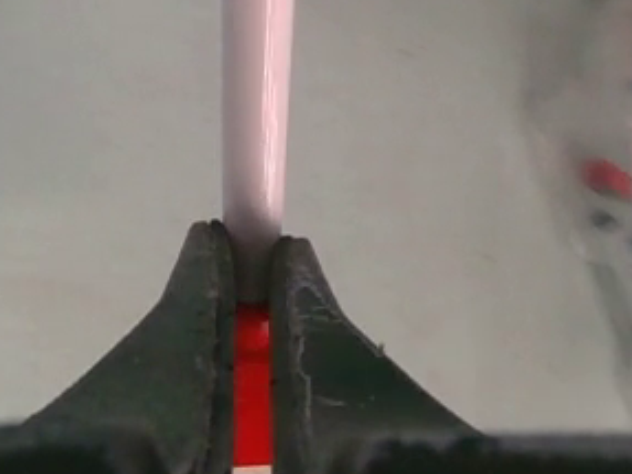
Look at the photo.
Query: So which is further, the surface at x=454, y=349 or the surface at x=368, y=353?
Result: Measured from the camera, the farther of the surface at x=454, y=349 and the surface at x=368, y=353 is the surface at x=454, y=349.
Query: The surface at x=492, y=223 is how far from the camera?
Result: By my estimate, the surface at x=492, y=223 is 0.392m from the camera.
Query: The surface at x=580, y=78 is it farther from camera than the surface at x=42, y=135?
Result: Yep.
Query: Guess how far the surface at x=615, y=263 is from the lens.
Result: Along the camera's viewing axis, the surface at x=615, y=263 is 0.455m out.
